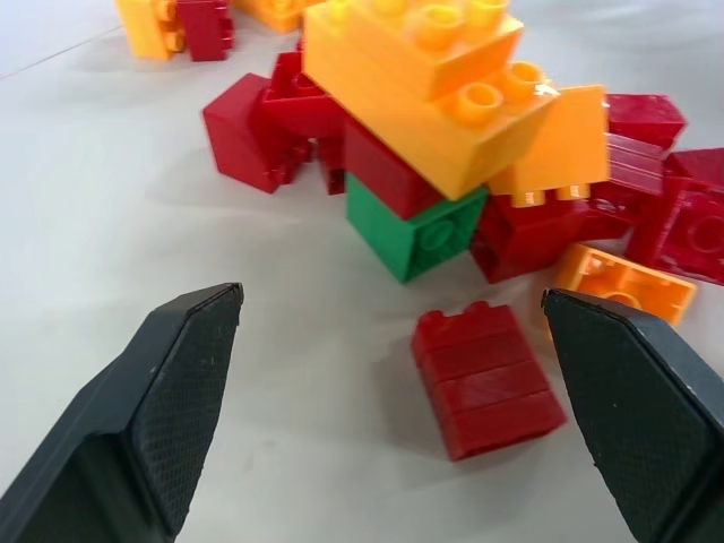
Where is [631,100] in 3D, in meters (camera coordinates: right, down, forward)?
(0.107, -0.069, 0.175)

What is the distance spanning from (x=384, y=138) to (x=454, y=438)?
82 millimetres

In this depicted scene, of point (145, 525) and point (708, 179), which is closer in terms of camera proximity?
point (145, 525)

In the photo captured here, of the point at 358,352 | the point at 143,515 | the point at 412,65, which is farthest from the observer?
the point at 358,352

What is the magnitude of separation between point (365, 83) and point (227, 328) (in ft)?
0.233

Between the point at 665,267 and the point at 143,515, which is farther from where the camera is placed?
the point at 665,267

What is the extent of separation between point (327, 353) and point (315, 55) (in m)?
0.090

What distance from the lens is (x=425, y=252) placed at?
0.152 m

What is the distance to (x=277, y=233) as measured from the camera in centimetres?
17.5

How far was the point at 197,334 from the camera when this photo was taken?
76 mm

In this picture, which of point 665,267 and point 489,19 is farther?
point 665,267

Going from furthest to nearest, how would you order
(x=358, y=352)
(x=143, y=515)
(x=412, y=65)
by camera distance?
(x=358, y=352) → (x=412, y=65) → (x=143, y=515)

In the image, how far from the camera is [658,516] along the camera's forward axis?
6.5 centimetres

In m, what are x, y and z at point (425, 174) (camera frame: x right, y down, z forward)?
(0.017, -0.026, 0.116)

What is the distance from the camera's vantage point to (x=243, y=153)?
17.1 cm

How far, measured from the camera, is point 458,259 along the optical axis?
0.167 meters

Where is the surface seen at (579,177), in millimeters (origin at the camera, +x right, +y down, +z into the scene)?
(65, -29, 132)

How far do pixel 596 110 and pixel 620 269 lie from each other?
49 mm

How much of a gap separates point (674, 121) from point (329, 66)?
138mm

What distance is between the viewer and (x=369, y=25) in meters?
0.104

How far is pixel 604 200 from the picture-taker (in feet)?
0.496

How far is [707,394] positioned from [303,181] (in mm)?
160

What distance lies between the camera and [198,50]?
240 mm
